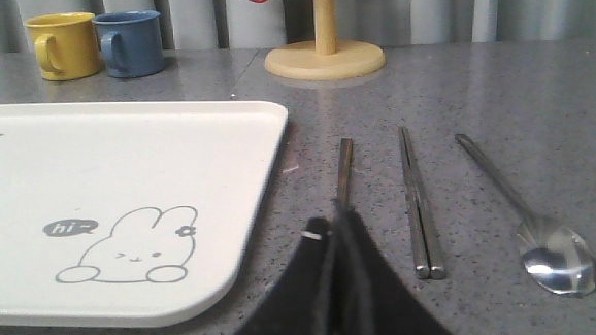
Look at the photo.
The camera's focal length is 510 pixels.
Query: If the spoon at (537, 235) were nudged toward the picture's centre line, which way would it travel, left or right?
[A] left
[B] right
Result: A
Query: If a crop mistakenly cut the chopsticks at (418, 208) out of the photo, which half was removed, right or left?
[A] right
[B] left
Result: A
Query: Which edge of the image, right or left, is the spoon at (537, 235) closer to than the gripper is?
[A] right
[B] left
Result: A
